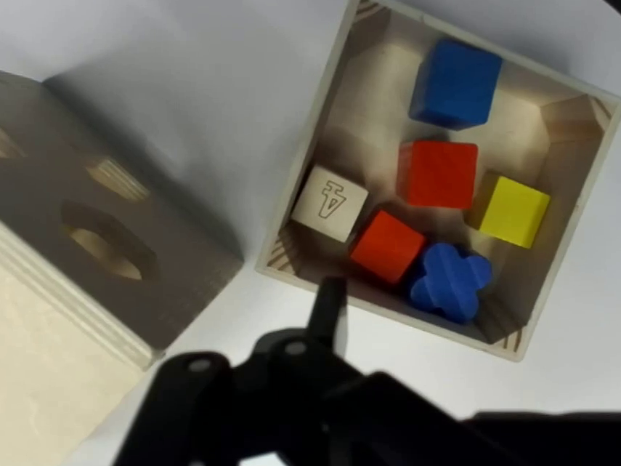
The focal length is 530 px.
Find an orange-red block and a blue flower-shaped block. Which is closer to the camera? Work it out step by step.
Orange-red block: at (444, 176), depth: about 24.0 cm
Blue flower-shaped block: at (452, 284), depth: about 26.5 cm
Comparison: 24.0 < 26.5
Closer to the camera: orange-red block
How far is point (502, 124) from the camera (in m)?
0.302
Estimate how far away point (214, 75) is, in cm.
28.5
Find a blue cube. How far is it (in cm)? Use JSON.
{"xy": [458, 83], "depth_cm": 23.7}
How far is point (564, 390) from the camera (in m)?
0.328
